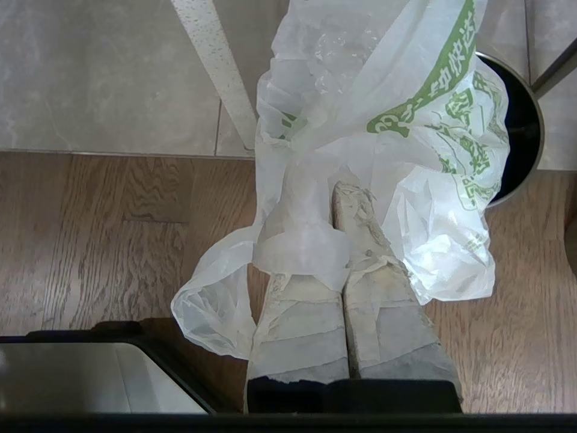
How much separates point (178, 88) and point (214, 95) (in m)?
0.076

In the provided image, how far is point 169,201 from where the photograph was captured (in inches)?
29.73

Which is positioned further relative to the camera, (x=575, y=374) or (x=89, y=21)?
(x=89, y=21)

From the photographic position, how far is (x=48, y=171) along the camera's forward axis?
785mm

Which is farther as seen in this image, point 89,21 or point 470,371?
point 89,21

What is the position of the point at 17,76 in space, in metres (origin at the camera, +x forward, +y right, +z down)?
(0.831, -0.576, -0.298)

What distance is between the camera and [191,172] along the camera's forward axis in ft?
2.502

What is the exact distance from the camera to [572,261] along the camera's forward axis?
0.695 m

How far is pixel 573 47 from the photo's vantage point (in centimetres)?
60.1

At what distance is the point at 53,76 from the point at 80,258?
39.6 centimetres

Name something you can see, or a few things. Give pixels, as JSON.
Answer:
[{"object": "trash bag", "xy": [390, 121]}]

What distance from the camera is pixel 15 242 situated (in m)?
0.764

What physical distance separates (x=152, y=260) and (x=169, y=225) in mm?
73

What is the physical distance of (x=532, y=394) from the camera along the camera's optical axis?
66.6 cm

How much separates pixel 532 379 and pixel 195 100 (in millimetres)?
819

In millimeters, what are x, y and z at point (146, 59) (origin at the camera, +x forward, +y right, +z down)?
(818, -298, -329)

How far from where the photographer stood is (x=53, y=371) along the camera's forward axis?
46.4 centimetres
